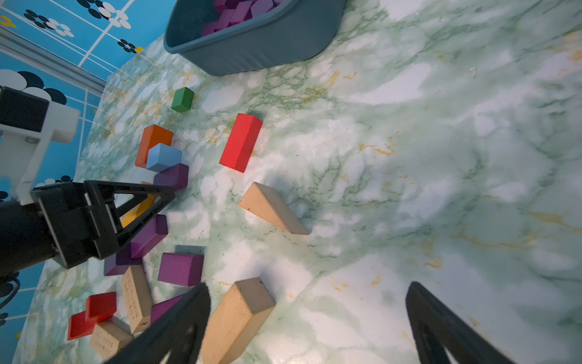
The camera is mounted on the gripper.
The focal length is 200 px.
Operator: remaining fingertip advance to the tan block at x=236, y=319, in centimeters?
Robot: approximately 2.9 cm
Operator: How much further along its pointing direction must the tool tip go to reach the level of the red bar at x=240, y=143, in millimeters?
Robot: approximately 151 mm
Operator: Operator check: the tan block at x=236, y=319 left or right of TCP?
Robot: left
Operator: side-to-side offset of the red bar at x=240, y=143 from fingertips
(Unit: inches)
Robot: 2.7 in left
